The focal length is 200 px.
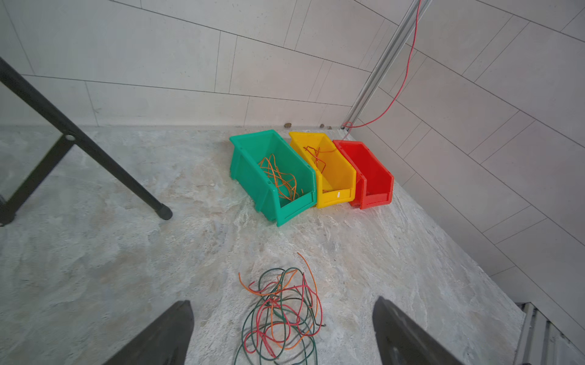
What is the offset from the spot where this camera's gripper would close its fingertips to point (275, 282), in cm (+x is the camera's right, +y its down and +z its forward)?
(-1.4, 8.5, 22.8)

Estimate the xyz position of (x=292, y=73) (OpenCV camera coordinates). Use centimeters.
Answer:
(2.1, -30.8, 57.0)

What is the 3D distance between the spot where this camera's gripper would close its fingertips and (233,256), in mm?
251

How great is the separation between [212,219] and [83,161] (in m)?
0.23

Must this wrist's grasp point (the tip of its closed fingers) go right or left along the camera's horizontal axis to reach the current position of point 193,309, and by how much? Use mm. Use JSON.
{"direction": "left", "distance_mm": 118}

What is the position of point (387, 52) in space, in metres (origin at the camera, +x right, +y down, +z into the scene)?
(0.341, -0.432, 0.674)

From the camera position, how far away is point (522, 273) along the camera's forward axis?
522 millimetres

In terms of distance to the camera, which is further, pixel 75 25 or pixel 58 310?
pixel 75 25

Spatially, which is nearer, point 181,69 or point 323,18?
point 181,69

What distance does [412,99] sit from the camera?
65.2cm

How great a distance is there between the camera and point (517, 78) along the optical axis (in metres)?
0.48

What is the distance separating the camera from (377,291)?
0.38m

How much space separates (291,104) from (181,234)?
0.49 m

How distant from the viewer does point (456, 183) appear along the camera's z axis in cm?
59.9

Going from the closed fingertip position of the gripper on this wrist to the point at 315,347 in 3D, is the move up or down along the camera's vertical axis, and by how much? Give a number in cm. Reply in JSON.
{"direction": "down", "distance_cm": 15.5}

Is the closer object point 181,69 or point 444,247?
point 181,69

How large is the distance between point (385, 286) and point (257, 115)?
0.52m

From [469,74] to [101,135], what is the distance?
869 millimetres

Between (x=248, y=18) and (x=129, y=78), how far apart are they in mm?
265

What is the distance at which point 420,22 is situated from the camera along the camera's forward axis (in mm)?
603

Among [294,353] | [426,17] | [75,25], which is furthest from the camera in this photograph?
[426,17]

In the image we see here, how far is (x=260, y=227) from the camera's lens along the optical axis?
1.249 ft

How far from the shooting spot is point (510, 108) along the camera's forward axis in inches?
19.43

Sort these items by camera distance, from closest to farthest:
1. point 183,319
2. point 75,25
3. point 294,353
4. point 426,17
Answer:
point 183,319, point 294,353, point 75,25, point 426,17

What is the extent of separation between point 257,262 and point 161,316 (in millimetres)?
262

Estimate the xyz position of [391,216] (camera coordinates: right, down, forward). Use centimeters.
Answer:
(28.8, 6.3, 54.6)

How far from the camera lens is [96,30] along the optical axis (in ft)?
1.08
